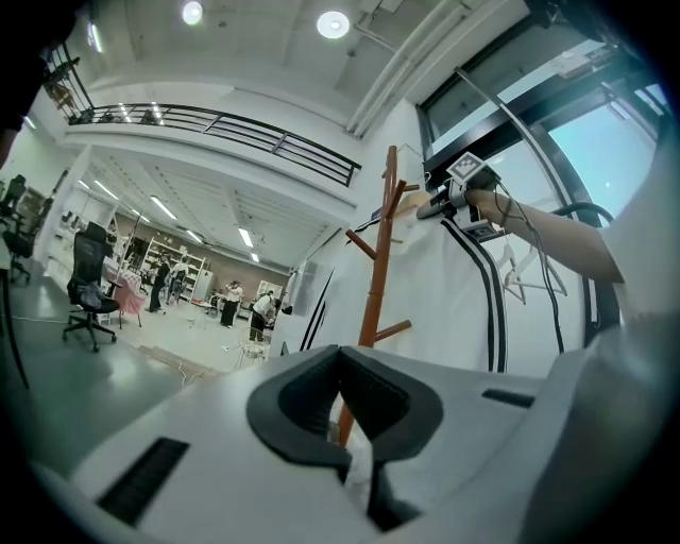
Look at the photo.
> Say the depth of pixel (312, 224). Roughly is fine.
3.13 m
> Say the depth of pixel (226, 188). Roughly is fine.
2.11 m
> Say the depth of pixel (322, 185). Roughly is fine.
2.06 m
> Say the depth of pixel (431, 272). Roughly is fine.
0.33 m
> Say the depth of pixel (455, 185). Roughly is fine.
0.25 m
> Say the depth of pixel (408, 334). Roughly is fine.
0.33 m
